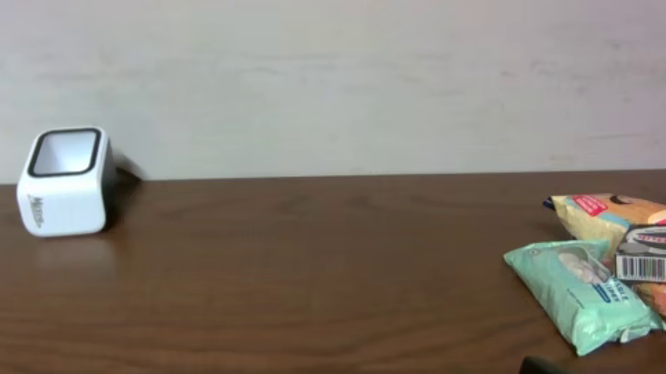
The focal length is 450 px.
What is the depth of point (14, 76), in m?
0.554
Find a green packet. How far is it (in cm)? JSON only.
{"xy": [599, 312], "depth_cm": 32.0}
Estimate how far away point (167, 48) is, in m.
0.530
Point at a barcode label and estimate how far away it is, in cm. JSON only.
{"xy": [634, 268], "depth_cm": 32.7}
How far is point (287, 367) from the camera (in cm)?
32.1
